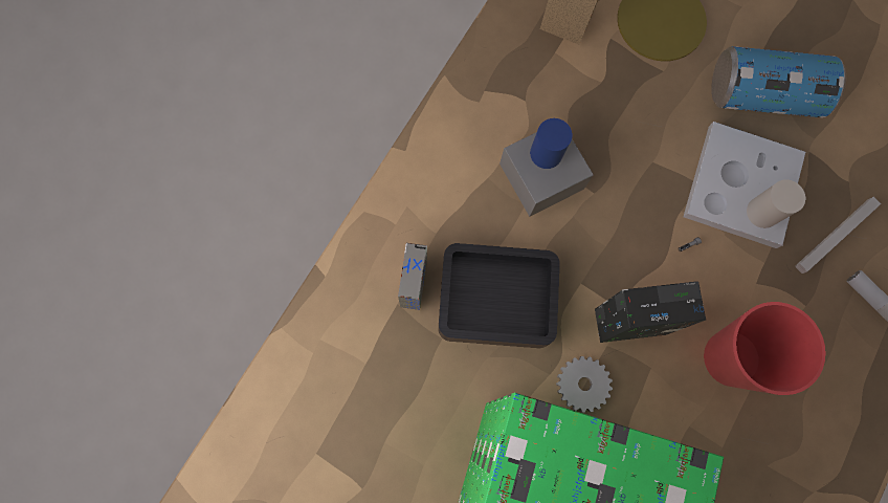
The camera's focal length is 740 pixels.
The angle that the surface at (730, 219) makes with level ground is 0°.
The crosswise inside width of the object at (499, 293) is 3.2 in.
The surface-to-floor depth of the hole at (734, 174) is 0.4 in.
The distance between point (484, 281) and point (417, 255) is 3.7 in.
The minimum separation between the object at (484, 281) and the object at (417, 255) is 0.7 in.
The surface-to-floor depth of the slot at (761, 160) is 0.2 in.
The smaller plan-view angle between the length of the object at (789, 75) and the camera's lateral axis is 5°.
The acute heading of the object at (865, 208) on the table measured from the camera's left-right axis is 40°.
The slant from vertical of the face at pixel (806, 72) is 85°.
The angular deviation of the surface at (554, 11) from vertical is 0°.
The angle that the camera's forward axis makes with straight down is 13°.
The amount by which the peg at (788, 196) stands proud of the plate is 2.2 in.
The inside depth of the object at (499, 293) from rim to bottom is 0.9 in.
